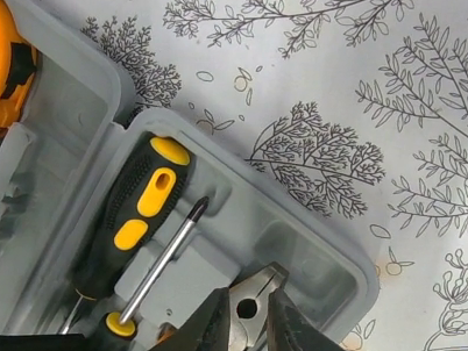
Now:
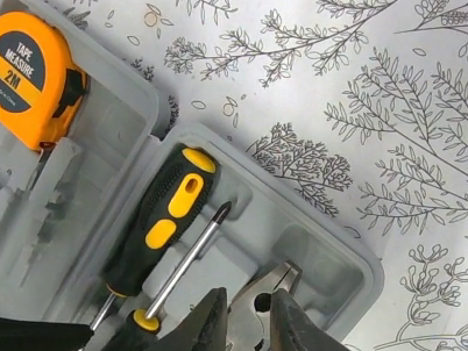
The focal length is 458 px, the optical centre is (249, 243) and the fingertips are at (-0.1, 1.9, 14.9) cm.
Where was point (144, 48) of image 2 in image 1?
[139, 3]
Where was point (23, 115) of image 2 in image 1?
out of view
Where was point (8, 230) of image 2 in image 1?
out of view
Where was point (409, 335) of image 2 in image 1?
[438, 345]
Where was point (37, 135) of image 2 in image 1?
out of view
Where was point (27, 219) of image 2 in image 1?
out of view
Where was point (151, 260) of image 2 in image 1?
[122, 262]
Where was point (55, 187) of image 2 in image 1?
[10, 179]
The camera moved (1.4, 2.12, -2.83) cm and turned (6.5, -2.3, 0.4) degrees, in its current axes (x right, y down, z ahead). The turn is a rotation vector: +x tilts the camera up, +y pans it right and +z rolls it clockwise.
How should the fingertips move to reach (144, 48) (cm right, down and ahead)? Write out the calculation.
In image 1: (139, 3)
Lens distortion: small
With the camera's turn undone = (139, 3) rotated by (-6.5, 2.3, -0.4) degrees = (162, 68)
Shift in y = 68 - 48 = 20 px
Pixels from centre = 68 - 243 = -175 px
Depth = (focal length · move down - pixels from centre · move ahead) / shift = (458 · 2.12 - (-175) · (-2.83)) / 20 = (970.96 - 495.25) / 20 = 475.71 / 20 = 23.8 cm
Right of the camera ≈ -5.5 cm
Down from the camera ≈ -10.3 cm
From the fingertips = (right, down, depth) - fingertips = (-5.5, -10.3, 23.8) - (-0.1, 1.9, 14.9) = (-5.4, -12.2, 8.9) cm
Between the fingers? no
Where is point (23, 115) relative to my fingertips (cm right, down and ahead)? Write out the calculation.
In image 1: out of view, so can't triangulate
Depth ≈ 23.4 cm
Right of the camera ≈ -11.7 cm
Down from the camera ≈ -6.6 cm
From the fingertips = (right, down, depth) - fingertips = (-11.7, -6.6, 23.4) - (-0.1, 1.9, 14.9) = (-11.6, -8.5, 8.5) cm
Between the fingers? no
